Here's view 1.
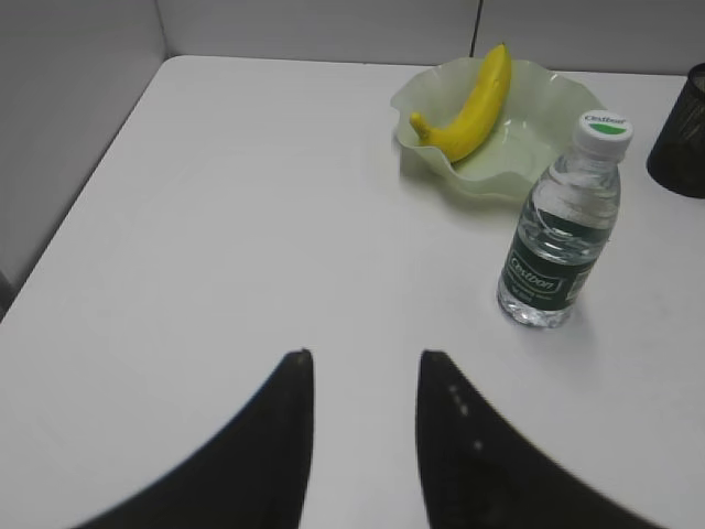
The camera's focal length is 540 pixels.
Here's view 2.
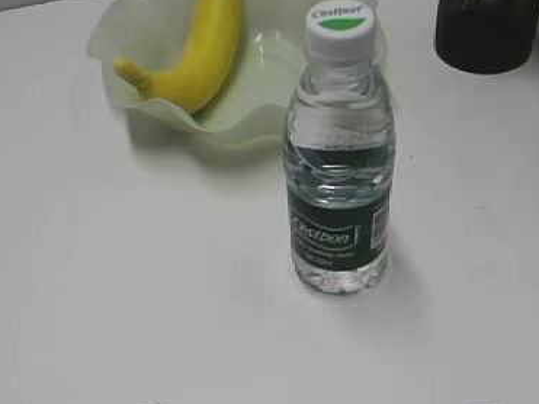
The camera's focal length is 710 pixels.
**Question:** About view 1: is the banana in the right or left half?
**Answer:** right

